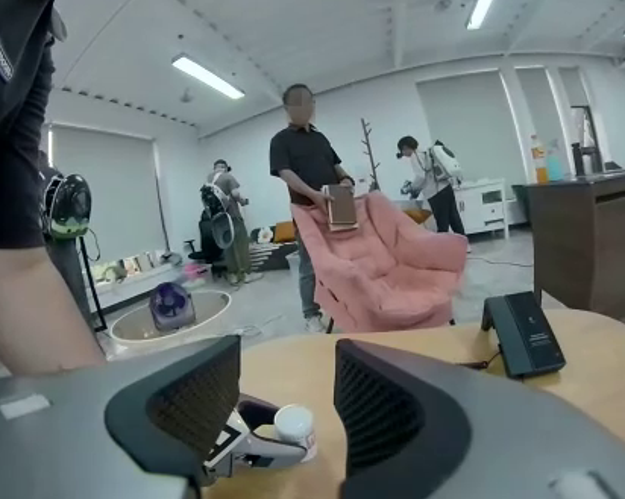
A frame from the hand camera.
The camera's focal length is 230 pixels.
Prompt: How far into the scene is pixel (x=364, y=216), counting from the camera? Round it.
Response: 54 in

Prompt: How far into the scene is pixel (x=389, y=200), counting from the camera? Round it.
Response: 54 in

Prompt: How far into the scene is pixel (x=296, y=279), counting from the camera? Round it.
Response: 106 in

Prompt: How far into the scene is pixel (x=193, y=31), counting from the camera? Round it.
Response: 59 in

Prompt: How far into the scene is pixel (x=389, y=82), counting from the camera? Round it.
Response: 116 in

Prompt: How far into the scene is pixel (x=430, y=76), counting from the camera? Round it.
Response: 110 in

